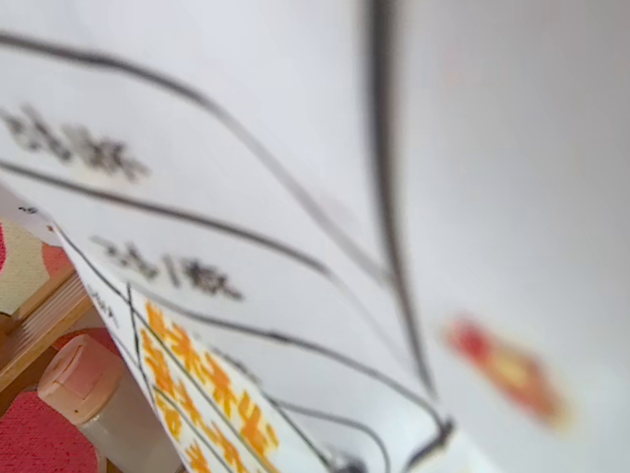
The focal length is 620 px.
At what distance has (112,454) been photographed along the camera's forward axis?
49.2 centimetres

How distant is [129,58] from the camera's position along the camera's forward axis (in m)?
0.053

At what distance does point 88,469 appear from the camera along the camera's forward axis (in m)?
0.641

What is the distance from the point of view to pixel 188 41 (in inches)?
1.90
